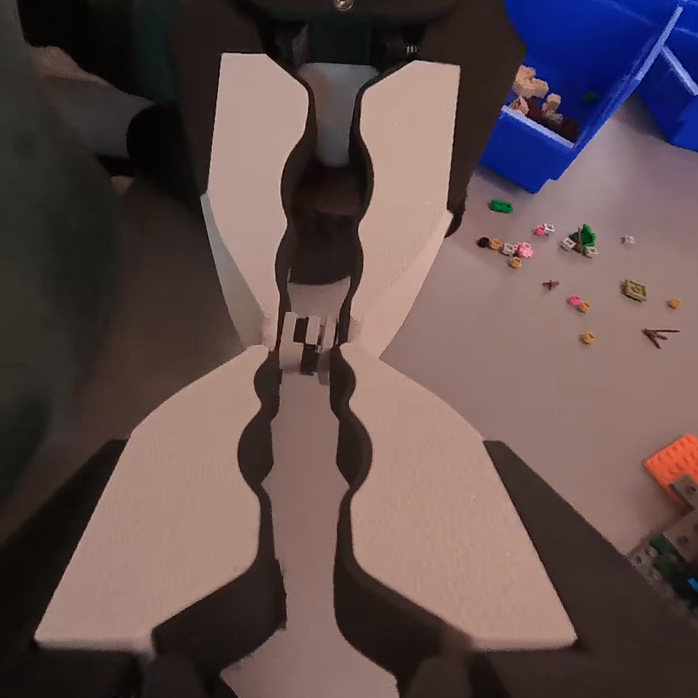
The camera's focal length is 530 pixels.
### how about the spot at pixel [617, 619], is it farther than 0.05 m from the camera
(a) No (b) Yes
b

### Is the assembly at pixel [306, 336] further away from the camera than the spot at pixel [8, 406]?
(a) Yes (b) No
b

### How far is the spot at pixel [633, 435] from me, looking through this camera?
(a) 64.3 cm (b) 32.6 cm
b

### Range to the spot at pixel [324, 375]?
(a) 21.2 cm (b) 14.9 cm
b

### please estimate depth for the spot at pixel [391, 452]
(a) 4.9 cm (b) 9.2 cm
b

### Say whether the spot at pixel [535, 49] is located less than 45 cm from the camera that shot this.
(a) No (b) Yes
a

